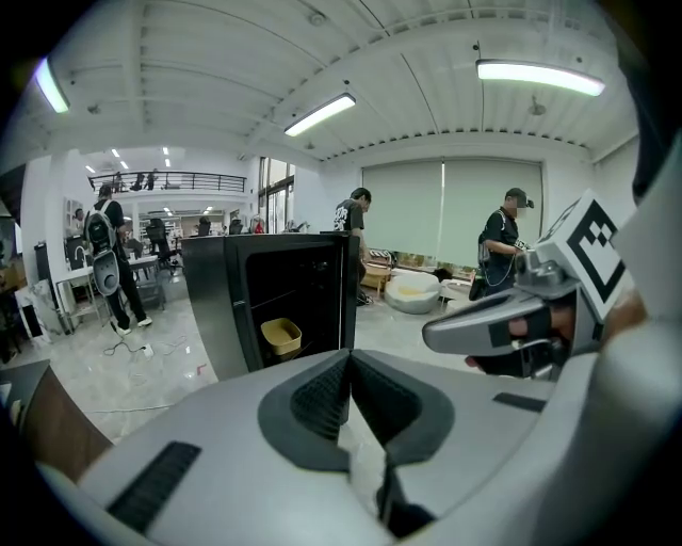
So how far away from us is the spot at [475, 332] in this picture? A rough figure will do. 10 cm
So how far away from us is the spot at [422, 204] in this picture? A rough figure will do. 273 cm
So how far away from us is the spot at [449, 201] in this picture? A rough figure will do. 245 cm
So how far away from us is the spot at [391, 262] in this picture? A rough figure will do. 296 cm
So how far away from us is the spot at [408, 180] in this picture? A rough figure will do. 278 cm
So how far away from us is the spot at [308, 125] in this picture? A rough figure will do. 168 cm
